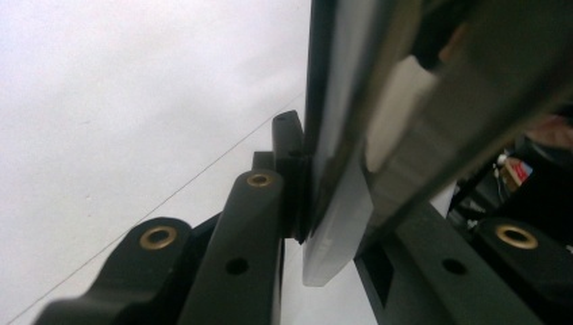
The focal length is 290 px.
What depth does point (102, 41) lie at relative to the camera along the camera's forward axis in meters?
0.23

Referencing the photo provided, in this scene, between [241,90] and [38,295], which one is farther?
[241,90]

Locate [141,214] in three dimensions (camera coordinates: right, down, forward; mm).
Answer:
(-91, 33, 184)

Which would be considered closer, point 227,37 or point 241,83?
point 241,83

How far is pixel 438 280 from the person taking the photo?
0.05 meters

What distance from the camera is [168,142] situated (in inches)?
8.48

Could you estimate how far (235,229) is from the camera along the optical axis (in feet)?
0.20

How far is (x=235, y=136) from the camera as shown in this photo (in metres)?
0.24

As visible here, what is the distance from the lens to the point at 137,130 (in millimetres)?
210

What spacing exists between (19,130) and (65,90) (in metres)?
0.04

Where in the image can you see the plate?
(338,203)

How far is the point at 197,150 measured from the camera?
0.22m

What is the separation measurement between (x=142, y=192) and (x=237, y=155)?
75 mm

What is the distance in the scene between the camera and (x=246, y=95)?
27.2cm

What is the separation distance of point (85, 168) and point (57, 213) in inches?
1.22

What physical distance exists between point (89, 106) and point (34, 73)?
4.1cm

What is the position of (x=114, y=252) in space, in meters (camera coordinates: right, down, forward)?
(-0.034, 0.018, 0.057)

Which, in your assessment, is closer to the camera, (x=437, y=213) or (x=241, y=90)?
(x=437, y=213)
